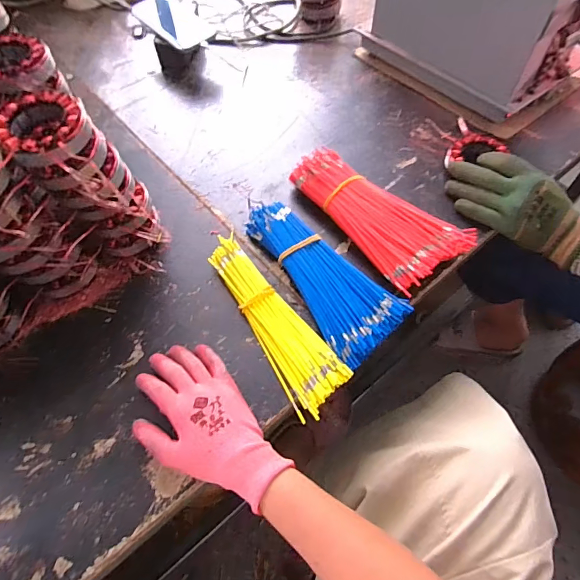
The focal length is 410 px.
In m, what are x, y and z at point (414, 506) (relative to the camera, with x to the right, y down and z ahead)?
(0.132, 0.229, 0.431)

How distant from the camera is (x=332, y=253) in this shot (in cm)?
51.4

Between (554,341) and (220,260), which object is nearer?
(220,260)

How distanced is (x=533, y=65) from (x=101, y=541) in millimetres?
798

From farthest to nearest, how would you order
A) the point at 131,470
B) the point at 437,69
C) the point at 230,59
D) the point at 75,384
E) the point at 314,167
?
the point at 230,59 > the point at 437,69 > the point at 314,167 > the point at 75,384 > the point at 131,470

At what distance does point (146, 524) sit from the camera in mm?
381

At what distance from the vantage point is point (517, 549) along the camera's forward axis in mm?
378

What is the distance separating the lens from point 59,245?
0.472 metres

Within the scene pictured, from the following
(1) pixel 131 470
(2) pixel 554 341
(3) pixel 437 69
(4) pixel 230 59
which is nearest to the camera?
(1) pixel 131 470

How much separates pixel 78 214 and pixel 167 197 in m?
0.150

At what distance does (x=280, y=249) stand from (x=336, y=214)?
94 millimetres

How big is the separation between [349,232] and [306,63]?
43.9 centimetres

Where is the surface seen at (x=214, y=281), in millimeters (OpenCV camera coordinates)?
(-97, -11, 527)

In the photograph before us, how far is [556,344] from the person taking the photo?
1.030 m

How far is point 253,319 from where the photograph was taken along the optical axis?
48.5 cm

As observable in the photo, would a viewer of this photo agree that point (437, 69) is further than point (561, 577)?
No

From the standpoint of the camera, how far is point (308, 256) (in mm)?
513

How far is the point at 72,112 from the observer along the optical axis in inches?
16.12

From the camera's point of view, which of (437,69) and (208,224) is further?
(437,69)

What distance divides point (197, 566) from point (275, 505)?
620mm

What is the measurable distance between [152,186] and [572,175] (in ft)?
3.506

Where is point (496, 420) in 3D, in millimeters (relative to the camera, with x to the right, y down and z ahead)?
(225, 142, 444)

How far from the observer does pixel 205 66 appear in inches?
30.83
